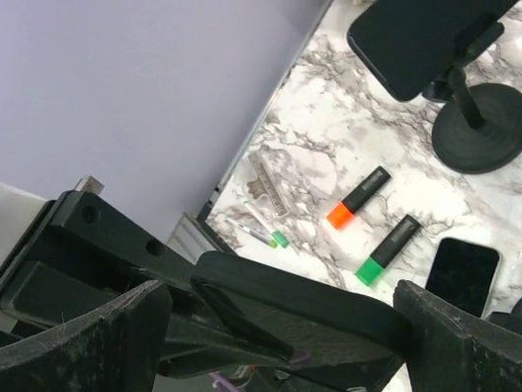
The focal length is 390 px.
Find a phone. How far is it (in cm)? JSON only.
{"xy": [464, 266], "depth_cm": 44.2}
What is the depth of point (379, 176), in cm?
52.8
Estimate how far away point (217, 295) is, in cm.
13.3
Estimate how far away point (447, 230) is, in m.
0.472
